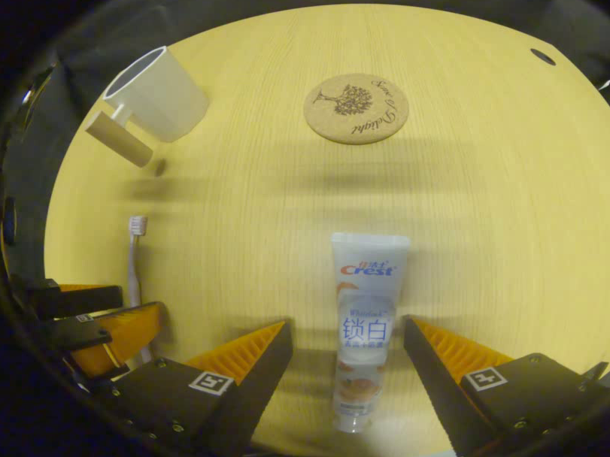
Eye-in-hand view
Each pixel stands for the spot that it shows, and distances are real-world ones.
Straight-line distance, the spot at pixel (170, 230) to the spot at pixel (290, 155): 13cm.
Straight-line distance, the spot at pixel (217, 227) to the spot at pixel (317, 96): 16cm.
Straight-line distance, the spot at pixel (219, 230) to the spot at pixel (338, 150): 12cm.
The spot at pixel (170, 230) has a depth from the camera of 20cm.
